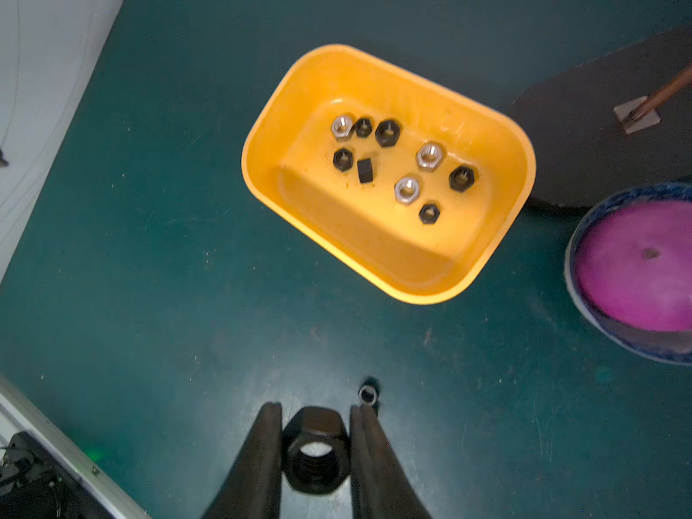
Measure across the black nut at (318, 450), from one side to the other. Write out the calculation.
Physical size ≈ 1.8 cm
Opposite edges: (283, 450), (348, 450)
Apparent size = 348 - 283 = 65 px
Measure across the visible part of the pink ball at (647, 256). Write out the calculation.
Physical size ≈ 8.2 cm
Opposite edges: (647, 202), (647, 329)
Apparent size = 329 - 202 = 127 px
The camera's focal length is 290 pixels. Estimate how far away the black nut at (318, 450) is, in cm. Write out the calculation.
Depth = focal length * physical size / apparent size = 290 * 1.8 / 65 = 8.0 cm
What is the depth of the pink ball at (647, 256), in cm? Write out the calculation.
Depth = focal length * physical size / apparent size = 290 * 8.2 / 127 = 18.7 cm
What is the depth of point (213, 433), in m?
0.33
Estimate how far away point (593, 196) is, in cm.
25.5
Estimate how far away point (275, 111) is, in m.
0.31
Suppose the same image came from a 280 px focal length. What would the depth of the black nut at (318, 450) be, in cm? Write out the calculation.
Depth = focal length * physical size / apparent size = 280 * 1.8 / 65 = 7.8 cm
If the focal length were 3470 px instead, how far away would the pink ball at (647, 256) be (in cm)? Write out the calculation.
Depth = focal length * physical size / apparent size = 3470 * 8.2 / 127 = 224.0 cm
